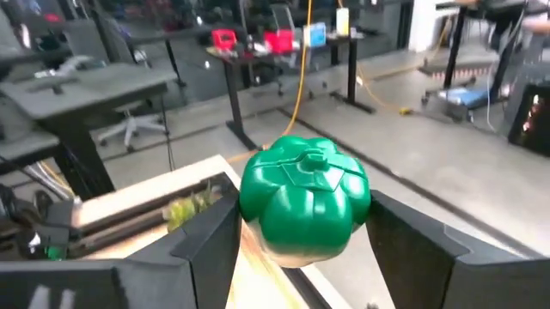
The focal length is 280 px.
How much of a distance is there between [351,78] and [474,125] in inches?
52.97

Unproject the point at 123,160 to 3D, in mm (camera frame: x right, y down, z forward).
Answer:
(-1432, 41, 2531)

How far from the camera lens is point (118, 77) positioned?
3.529ft

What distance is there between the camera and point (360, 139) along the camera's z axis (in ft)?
8.56

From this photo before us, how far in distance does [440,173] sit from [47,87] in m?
2.30

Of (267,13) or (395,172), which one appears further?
(267,13)

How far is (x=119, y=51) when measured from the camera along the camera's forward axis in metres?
1.33

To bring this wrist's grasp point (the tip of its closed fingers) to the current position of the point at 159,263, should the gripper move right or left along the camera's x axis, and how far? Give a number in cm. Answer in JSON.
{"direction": "left", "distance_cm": 3.5}

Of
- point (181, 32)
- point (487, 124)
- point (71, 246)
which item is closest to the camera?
point (71, 246)

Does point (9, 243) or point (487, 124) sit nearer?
point (9, 243)

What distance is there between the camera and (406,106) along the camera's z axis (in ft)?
10.30

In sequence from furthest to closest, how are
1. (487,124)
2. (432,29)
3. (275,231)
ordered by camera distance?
1. (432,29)
2. (487,124)
3. (275,231)

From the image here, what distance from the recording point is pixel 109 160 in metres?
2.55

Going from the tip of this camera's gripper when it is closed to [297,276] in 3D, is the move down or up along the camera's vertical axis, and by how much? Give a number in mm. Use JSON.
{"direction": "down", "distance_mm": 164}

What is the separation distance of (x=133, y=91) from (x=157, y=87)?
0.09 meters

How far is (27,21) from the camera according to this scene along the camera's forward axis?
93.3 centimetres

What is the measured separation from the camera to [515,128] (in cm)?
226.3

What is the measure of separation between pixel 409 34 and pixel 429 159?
359.5 cm

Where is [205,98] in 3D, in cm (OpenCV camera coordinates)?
(-99.7, -76.7, 373.1)

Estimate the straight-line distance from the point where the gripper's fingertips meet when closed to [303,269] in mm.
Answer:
351

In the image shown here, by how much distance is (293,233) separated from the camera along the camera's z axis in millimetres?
86

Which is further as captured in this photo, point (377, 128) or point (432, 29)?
point (432, 29)

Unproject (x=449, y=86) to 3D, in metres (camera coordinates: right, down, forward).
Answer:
(1.856, -0.761, 3.039)

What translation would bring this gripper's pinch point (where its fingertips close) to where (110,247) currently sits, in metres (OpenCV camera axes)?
(-0.327, 0.153, 0.405)

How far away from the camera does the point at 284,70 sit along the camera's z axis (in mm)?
4158

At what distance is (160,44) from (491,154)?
3507 mm

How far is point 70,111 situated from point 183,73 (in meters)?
2.86
